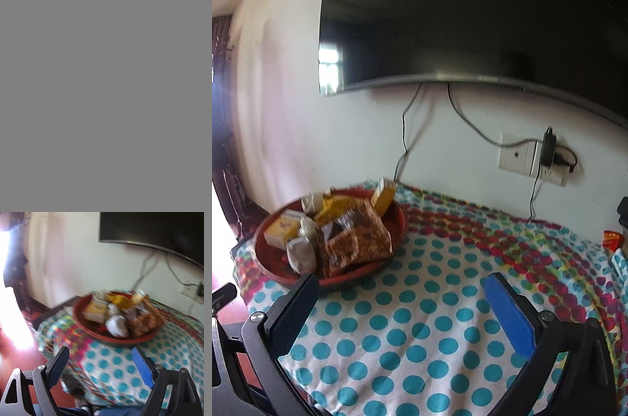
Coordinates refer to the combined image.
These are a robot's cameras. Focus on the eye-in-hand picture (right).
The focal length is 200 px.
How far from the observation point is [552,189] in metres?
0.407

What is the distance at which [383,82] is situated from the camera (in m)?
0.387

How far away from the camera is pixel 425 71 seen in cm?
33.5

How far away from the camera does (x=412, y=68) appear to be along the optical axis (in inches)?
13.39

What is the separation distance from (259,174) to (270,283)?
1465 millimetres

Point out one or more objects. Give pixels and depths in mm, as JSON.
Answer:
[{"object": "wall", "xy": [355, 144], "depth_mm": 628}, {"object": "dotted cloth", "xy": [419, 352], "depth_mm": 190}]

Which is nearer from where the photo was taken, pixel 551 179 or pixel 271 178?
pixel 551 179

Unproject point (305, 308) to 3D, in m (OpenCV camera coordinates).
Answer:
(-0.057, 0.050, 0.076)

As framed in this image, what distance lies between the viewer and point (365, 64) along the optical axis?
1.239 ft

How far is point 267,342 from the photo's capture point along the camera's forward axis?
44 mm

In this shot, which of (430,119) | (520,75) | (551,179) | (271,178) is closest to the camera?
(520,75)

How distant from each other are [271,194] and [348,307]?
142.7 centimetres

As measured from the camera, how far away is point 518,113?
1.235 ft

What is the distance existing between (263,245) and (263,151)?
1137 mm

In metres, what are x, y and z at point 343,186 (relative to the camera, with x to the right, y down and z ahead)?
(-0.302, -0.090, 0.744)

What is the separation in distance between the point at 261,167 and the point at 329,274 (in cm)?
143.6

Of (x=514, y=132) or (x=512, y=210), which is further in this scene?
(x=512, y=210)

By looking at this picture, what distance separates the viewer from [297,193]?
0.963 metres
